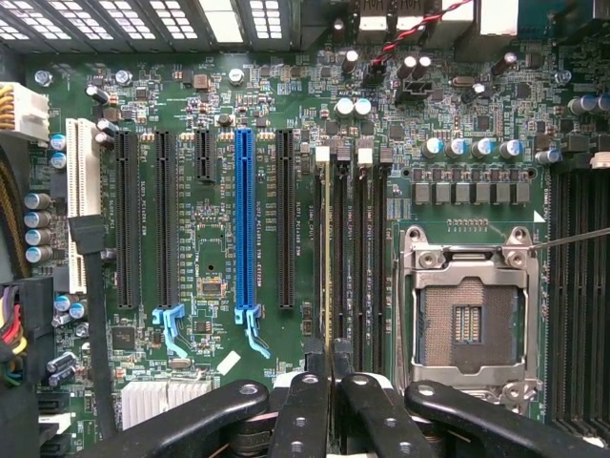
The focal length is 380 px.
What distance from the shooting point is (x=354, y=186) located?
198 millimetres

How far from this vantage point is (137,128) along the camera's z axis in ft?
0.651

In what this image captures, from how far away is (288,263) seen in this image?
19.7 centimetres

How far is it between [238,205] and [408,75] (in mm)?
110

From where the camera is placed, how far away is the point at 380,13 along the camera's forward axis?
0.182 m

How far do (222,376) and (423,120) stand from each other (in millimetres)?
175

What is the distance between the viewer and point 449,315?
19.9cm

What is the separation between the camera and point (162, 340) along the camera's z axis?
0.202 metres

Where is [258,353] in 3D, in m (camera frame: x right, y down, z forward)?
(-0.024, 0.065, 0.203)

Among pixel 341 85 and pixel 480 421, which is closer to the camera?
pixel 480 421

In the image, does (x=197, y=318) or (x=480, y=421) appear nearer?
(x=480, y=421)

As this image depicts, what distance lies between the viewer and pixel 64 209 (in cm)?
19.9

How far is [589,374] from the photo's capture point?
0.202 meters

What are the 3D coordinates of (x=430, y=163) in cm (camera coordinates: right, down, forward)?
(6.7, -3.7, 19.9)

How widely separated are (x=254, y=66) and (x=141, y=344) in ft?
0.529

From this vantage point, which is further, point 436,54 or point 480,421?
point 436,54

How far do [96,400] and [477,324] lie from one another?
0.208 m

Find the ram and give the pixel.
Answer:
[326,258]
